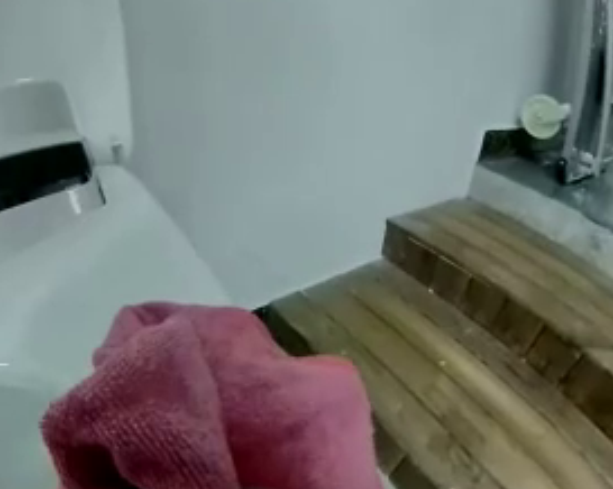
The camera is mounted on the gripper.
Could you figure out which of point (10, 254) and point (252, 211) is farther away? -> Comparing how far point (10, 254) and point (252, 211) are from the camera, the farther is point (252, 211).
Give me the direct distance from point (373, 194) to point (10, 254). -> Point (373, 194) and point (10, 254) are 71.6 cm apart.
How much deeper does point (232, 88) sit in the image than point (34, 21)? -> How much farther point (232, 88) is than point (34, 21) from the camera: 27.8 cm.
How much distance separates the camera from point (391, 303)? -> The distance between the camera and point (391, 303) comes out to 75.6 cm.
Roughly how much farther back than point (382, 70) is point (373, 194)? -> The additional distance from the camera to point (373, 194), beyond point (382, 70), is 13.9 cm.
Based on this photo, what's the distance between point (232, 88) and point (382, 70)? -> Between point (232, 88) and point (382, 70), the distance is 31.1 cm.
